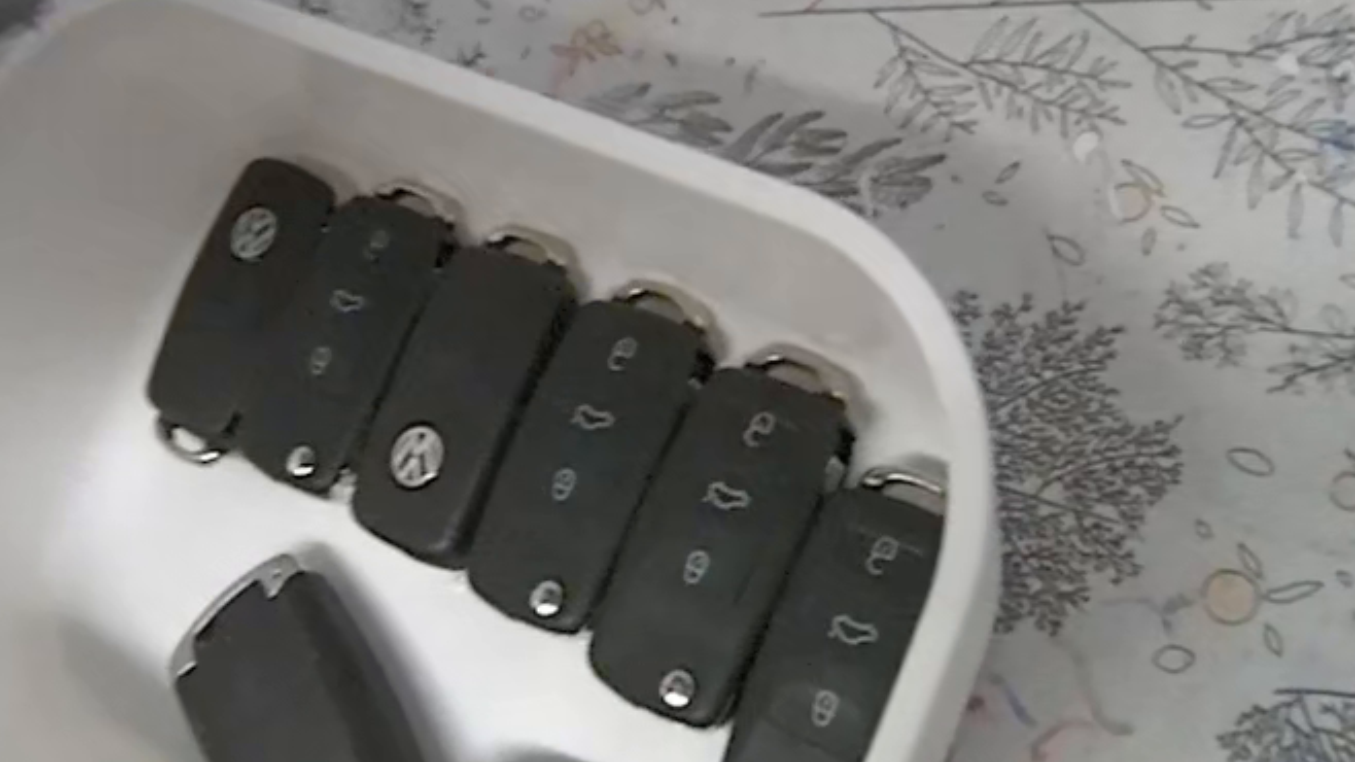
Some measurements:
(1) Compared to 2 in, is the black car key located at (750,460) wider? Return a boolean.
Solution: false
